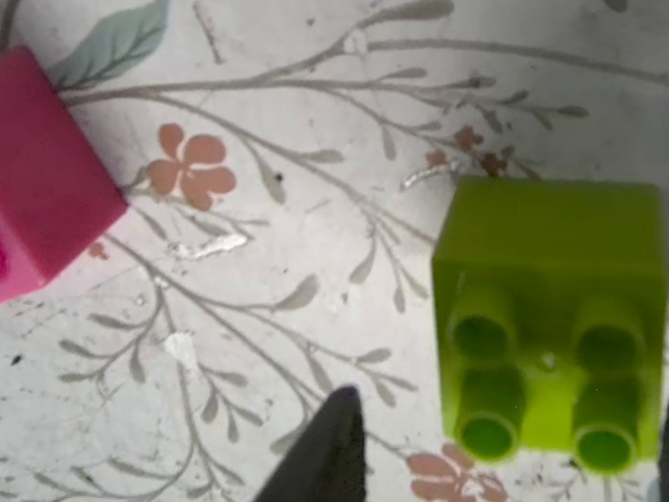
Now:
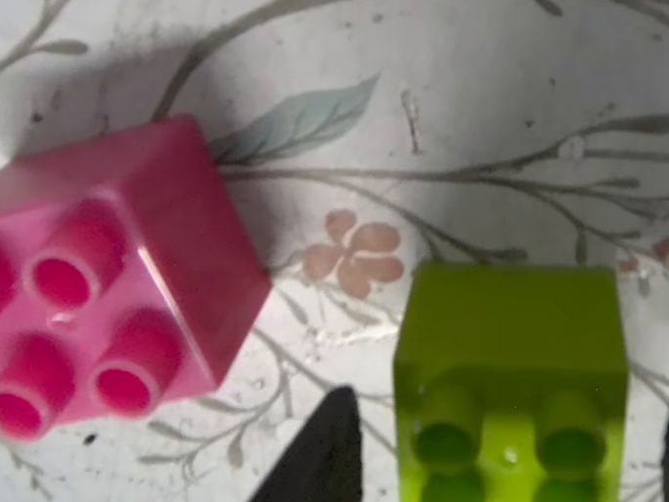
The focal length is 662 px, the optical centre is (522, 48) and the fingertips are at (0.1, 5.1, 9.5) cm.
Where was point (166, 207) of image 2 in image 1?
out of view
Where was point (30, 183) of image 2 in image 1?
out of view
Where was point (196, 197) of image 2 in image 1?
[23, 116]
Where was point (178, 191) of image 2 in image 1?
out of view
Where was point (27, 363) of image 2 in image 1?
out of view
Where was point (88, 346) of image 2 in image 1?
out of view
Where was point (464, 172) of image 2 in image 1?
[265, 77]
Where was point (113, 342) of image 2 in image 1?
out of view
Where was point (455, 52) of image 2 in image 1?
out of view
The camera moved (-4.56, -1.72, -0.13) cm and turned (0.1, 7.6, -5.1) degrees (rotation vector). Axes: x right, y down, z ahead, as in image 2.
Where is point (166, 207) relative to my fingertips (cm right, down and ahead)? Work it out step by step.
Same point in image 1: out of view, so can't triangulate
Estimated depth ≈ 8.8 cm
Right of the camera = (x - centre x) · depth / focal length = (166 - 522) · 8.8 / 662 = -4.7 cm
Down from the camera = (y - centre y) · depth / focal length = (207 - 48) · 8.8 / 662 = 2.1 cm
From the fingertips = (right, down, depth) - fingertips = (-4.7, 2.1, 8.8) - (0.1, 5.1, 9.5) = (-4.8, -3.0, -0.7) cm
Between the fingers? no
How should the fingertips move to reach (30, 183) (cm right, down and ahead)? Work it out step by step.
Same point in image 1: out of view, so can't triangulate
Estimated depth ≈ 9.0 cm
Right of the camera = (x - centre x) · depth / focal length = (30 - 522) · 9.0 / 662 = -6.7 cm
Down from the camera = (y - centre y) · depth / focal length = (183 - 48) · 9.0 / 662 = 1.8 cm
From the fingertips = (right, down, depth) - fingertips = (-6.7, 1.8, 9.0) - (0.1, 5.1, 9.5) = (-6.8, -3.3, -0.5) cm
Between the fingers? no
